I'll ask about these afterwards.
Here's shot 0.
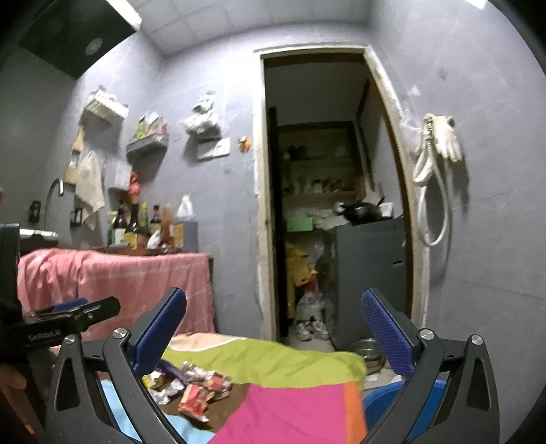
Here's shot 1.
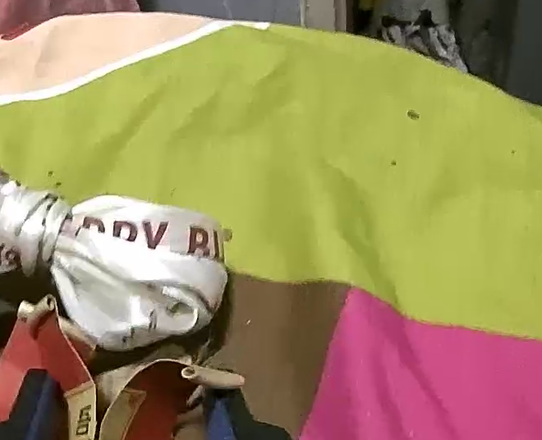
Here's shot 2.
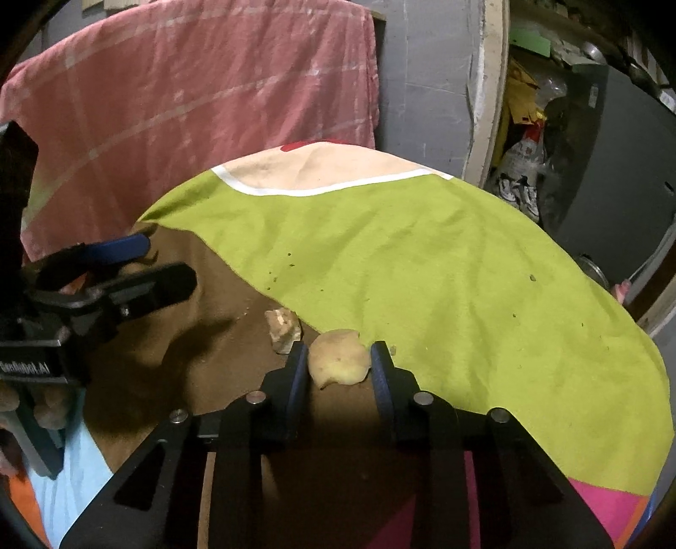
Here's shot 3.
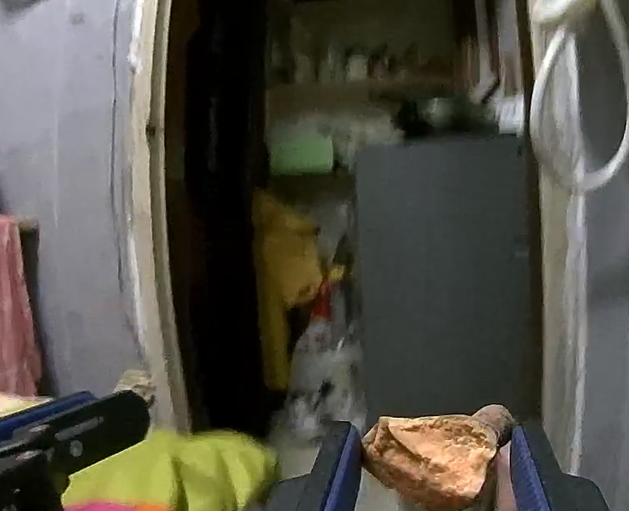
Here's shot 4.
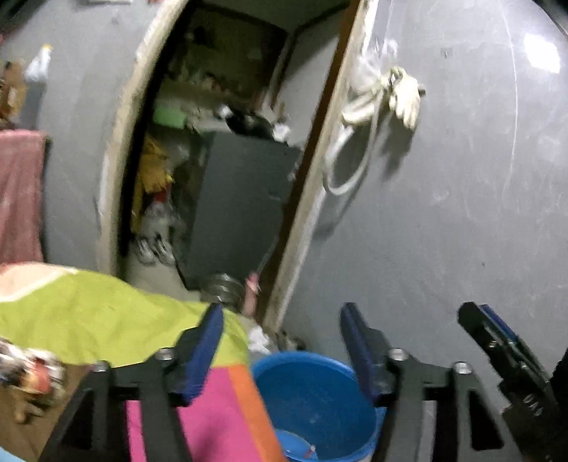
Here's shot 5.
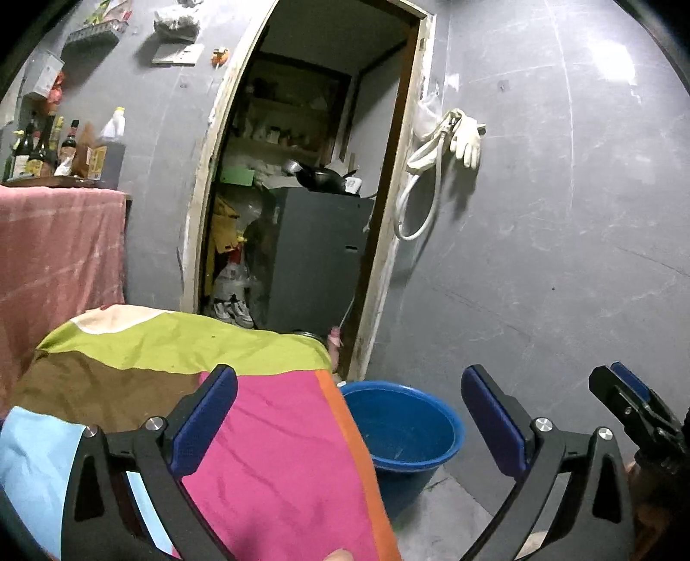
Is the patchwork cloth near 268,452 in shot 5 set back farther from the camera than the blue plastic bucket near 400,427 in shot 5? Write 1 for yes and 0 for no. 0
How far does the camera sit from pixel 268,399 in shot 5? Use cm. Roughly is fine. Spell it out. thirty centimetres
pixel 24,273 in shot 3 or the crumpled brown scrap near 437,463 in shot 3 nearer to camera the crumpled brown scrap near 437,463 in shot 3
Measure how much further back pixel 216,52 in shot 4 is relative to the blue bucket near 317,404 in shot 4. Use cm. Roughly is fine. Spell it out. one hundred seven centimetres
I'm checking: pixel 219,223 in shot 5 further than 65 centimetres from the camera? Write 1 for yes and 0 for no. 1
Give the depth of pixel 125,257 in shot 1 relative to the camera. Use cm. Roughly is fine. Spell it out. thirteen centimetres
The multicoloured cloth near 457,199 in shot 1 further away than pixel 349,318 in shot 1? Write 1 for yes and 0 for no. 1
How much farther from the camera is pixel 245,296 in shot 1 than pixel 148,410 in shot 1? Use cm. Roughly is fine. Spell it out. four centimetres
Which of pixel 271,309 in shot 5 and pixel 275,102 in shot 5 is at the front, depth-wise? pixel 271,309 in shot 5
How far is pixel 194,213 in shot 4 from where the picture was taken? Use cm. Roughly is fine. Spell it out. one hundred seven centimetres
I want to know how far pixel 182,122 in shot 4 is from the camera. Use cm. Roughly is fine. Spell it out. one hundred fifty-two centimetres
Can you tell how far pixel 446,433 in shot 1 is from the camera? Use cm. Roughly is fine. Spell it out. twelve centimetres
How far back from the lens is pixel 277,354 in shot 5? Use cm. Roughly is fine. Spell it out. thirty-nine centimetres
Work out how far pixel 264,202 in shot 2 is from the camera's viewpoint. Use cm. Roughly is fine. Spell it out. twenty centimetres
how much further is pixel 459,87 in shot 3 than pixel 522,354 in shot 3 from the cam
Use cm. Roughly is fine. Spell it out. eighty-three centimetres
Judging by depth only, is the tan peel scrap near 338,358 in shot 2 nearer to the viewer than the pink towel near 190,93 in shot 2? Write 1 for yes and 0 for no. 1
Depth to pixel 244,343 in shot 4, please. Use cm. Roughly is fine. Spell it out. thirty centimetres
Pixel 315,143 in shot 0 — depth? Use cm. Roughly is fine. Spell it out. two hundred eighteen centimetres
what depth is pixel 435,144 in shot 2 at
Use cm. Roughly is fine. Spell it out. fifty centimetres
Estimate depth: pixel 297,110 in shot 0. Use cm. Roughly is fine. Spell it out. one hundred ninety-one centimetres
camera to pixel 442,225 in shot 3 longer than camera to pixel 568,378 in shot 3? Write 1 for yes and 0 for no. 1
